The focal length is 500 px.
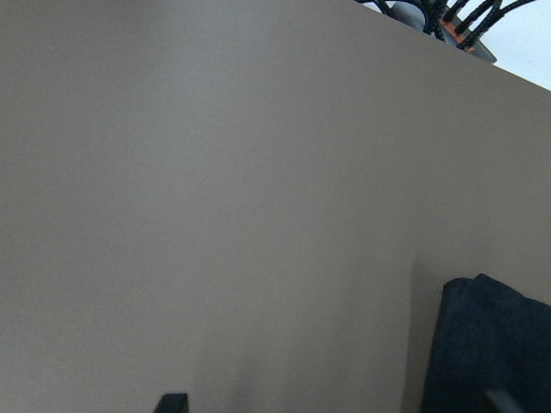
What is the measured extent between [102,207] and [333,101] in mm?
137

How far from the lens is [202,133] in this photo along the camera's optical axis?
9.89 inches

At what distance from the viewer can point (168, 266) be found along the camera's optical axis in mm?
219

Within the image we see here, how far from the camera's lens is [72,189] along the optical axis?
22.2cm

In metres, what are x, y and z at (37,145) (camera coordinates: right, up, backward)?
(-0.105, 0.027, -0.226)

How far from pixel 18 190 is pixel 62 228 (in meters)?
0.03

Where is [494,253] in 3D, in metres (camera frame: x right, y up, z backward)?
(0.120, -0.026, -0.270)

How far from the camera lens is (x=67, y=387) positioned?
19.0cm

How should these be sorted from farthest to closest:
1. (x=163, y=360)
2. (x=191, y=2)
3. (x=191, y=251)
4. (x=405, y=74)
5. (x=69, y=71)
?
(x=405, y=74)
(x=191, y=2)
(x=69, y=71)
(x=191, y=251)
(x=163, y=360)

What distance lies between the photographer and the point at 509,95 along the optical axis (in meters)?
0.33

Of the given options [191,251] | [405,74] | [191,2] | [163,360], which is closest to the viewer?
[163,360]

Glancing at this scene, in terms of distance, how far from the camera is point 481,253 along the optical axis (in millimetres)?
268

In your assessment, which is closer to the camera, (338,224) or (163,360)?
(163,360)

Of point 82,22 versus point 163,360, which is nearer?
point 163,360

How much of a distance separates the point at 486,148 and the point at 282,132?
5.09 inches

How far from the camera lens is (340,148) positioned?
0.27 m

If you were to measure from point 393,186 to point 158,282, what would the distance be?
0.438 feet

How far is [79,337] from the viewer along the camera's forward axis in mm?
198

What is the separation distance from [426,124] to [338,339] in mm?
143

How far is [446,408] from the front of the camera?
0.23 m

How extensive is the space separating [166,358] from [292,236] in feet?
0.26

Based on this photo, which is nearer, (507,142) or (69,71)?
(69,71)

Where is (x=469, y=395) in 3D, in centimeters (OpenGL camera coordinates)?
(9.2, -8.9, -23.1)
